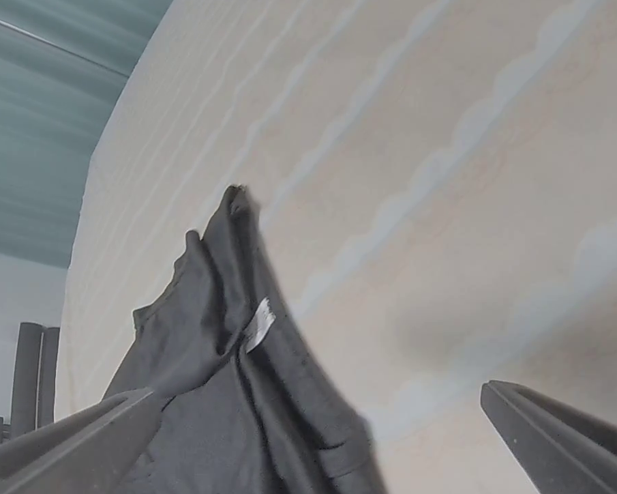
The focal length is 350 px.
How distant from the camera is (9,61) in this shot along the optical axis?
1.18 metres

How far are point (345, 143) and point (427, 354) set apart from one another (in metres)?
0.12

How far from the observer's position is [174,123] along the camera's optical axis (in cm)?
47.8

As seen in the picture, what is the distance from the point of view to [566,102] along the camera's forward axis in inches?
4.32

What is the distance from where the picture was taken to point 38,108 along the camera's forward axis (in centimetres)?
140.9

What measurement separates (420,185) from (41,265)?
2.86m

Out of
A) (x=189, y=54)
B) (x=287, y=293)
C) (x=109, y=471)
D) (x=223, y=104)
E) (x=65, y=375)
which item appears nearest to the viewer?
(x=109, y=471)

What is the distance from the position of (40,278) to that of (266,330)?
8.897ft

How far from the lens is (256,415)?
185 millimetres

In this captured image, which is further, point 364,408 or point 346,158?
point 346,158

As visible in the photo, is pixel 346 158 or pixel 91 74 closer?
pixel 346 158

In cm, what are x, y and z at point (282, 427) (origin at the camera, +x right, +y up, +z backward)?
(-1.3, -9.0, -16.8)

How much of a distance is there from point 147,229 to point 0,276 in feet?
7.90

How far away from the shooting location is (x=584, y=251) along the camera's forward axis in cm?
9.9

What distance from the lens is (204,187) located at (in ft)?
1.10

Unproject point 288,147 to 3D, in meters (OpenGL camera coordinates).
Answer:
(-0.014, 0.069, -0.242)

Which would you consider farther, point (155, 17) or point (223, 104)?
point (155, 17)

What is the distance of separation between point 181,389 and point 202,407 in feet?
0.12

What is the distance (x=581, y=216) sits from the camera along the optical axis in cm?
10.2

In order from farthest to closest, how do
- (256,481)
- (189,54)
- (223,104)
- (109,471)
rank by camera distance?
(189,54) → (223,104) → (256,481) → (109,471)

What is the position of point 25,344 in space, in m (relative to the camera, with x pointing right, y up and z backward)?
(-1.820, -0.658, -1.886)

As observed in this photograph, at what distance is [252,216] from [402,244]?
12.9cm

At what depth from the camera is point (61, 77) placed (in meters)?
1.34
